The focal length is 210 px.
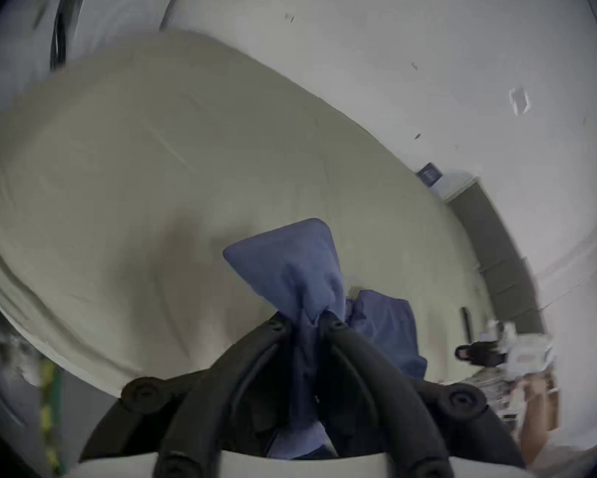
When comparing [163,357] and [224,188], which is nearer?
[163,357]

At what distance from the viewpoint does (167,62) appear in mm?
401

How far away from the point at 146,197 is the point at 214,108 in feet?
0.982

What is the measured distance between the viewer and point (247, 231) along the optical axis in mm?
327

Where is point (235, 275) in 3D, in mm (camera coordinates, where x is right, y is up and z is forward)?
(-89, -51, 284)

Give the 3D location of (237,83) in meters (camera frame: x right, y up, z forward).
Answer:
(-0.205, 0.502, 0.541)

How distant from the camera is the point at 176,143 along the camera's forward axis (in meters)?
0.320

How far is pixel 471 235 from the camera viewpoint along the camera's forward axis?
1046 mm

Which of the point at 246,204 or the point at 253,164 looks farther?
the point at 253,164

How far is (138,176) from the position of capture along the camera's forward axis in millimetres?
257

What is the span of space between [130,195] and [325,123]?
71.9cm

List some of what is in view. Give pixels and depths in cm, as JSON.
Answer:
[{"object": "shirt", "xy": [298, 270], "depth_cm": 10.5}]

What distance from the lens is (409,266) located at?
0.548m

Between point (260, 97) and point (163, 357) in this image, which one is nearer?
point (163, 357)

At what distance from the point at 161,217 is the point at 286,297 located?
251 mm

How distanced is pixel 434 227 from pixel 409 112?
675mm

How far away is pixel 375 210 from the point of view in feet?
1.920

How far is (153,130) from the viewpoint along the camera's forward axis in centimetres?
30.1
